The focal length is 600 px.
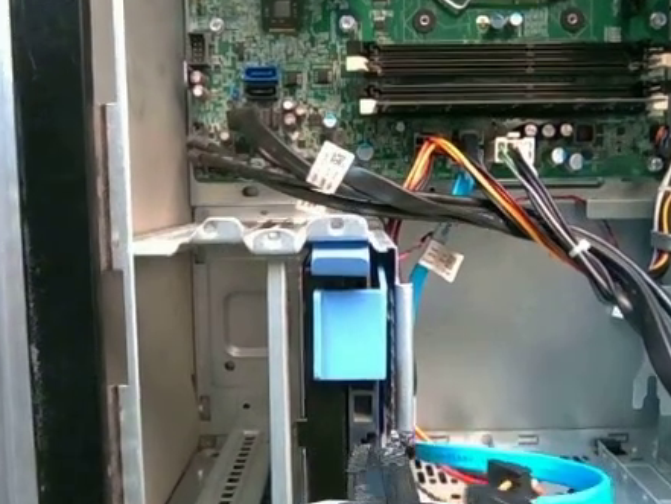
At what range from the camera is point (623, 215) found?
31.2cm

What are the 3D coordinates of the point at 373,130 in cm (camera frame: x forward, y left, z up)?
(30.3, -1.9, 6.2)

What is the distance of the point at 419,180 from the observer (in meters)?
0.265

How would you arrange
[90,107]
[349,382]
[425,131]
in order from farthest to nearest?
[425,131] → [349,382] → [90,107]

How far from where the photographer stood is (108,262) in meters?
0.160

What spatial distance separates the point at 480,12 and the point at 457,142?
0.229 feet

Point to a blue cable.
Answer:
(577, 478)

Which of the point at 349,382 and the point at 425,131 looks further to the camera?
the point at 425,131

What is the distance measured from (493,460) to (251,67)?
0.680 ft

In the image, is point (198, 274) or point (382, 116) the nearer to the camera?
point (382, 116)

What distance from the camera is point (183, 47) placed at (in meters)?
0.300

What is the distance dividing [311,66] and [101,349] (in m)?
0.191

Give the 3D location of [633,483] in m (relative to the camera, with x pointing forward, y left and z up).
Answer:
(0.282, -0.140, -0.109)

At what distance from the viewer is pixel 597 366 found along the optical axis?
0.336m

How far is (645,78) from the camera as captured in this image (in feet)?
0.962

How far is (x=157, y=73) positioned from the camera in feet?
0.848

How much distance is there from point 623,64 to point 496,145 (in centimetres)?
8.0

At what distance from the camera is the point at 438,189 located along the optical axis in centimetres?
30.3
